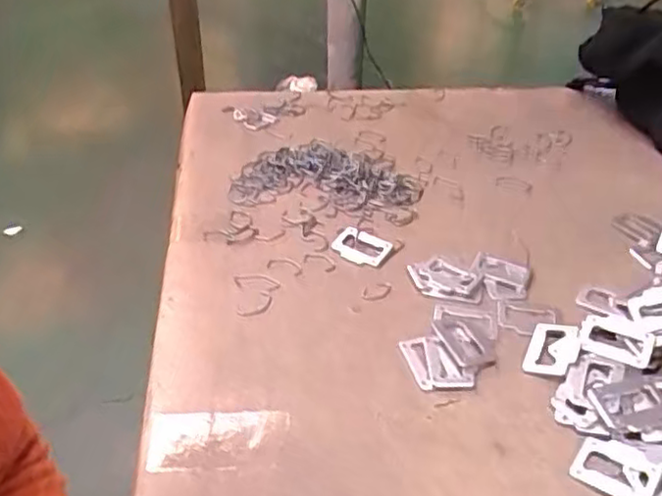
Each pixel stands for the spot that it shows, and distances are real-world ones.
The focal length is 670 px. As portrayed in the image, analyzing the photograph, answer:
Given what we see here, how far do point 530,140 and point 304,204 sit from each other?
0.320 m

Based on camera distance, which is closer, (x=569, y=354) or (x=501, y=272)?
(x=569, y=354)

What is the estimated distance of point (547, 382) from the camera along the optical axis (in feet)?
1.614

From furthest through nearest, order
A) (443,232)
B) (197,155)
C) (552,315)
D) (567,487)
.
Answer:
(197,155) > (443,232) > (552,315) > (567,487)

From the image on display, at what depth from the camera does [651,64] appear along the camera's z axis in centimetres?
79.7

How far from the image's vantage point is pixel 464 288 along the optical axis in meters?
0.568

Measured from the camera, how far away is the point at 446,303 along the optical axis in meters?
0.557

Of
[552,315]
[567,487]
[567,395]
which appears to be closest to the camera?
[567,487]

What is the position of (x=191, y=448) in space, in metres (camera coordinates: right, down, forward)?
(-0.090, 0.129, 0.438)

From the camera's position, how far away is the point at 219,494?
0.415 m

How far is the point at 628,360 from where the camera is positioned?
0.493 meters

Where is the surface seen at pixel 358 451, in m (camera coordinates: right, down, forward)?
(0.018, 0.136, 0.447)

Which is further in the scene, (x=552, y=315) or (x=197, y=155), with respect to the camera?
(x=197, y=155)

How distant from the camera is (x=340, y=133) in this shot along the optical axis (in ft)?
2.643

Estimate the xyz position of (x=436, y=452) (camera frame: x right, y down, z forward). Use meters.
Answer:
(0.070, 0.136, 0.443)

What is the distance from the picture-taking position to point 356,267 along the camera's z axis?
23.53 inches

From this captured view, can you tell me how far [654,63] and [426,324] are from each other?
0.491 meters

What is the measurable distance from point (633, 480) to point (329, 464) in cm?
19.6

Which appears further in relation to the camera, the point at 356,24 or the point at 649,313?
the point at 356,24

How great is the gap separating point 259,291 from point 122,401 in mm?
1493

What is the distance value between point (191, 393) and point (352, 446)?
0.393ft

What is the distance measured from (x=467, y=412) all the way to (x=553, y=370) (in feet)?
0.265

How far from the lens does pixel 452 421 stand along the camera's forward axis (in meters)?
0.462
